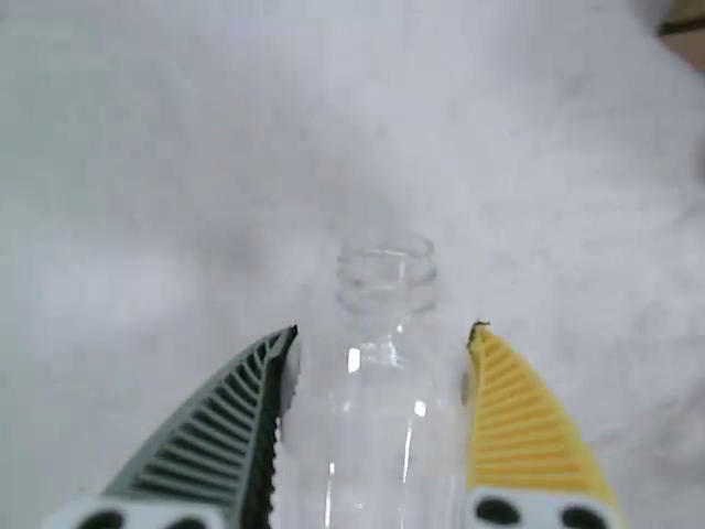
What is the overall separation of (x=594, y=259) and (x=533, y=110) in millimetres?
50

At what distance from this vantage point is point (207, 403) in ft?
0.32

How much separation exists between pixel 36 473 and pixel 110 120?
0.376 feet

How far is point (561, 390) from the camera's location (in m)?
0.16

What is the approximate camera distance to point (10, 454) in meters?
0.16

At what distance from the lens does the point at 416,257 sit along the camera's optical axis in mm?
151

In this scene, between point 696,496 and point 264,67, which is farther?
point 696,496

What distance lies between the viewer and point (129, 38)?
13.3 cm

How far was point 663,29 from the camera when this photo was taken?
0.452 feet

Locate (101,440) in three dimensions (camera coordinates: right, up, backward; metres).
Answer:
(-0.080, -0.055, -0.159)

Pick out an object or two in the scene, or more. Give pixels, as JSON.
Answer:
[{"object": "uncapped bottle", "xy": [387, 277]}]

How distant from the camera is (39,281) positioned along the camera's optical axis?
0.15 m

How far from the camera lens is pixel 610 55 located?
0.460 feet

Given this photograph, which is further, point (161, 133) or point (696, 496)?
point (696, 496)

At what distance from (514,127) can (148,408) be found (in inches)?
5.54

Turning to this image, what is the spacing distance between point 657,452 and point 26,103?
0.738 ft

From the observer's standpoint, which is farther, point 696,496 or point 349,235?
point 696,496

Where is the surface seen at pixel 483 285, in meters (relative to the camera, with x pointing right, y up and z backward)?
(0.040, -0.006, -0.154)
